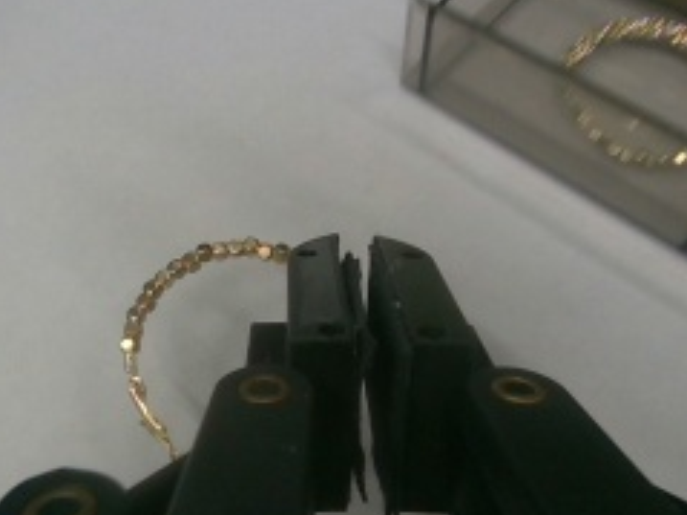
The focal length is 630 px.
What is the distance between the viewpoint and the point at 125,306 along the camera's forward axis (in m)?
0.139

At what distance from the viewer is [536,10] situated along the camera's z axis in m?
0.182

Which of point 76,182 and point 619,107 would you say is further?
point 76,182

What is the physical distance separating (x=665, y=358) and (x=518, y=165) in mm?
55

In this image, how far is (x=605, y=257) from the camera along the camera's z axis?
0.481 ft

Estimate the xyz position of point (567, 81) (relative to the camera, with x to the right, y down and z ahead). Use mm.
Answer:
(45, -36, 131)

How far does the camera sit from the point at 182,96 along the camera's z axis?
0.169 meters

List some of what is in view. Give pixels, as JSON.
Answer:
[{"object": "bracelet", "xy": [179, 300]}]

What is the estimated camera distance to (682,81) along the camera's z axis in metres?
0.170

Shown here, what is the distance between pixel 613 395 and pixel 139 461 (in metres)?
0.097

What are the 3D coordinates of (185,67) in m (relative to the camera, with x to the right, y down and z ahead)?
(-0.045, -0.054, 0.174)

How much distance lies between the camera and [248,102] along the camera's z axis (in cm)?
16.8

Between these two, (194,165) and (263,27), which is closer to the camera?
(194,165)

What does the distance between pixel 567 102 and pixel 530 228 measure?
0.030m

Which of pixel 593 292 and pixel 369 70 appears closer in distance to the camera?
pixel 593 292

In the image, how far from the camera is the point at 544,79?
0.135 m

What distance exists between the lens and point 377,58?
176 mm

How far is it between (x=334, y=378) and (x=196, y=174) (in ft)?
0.312
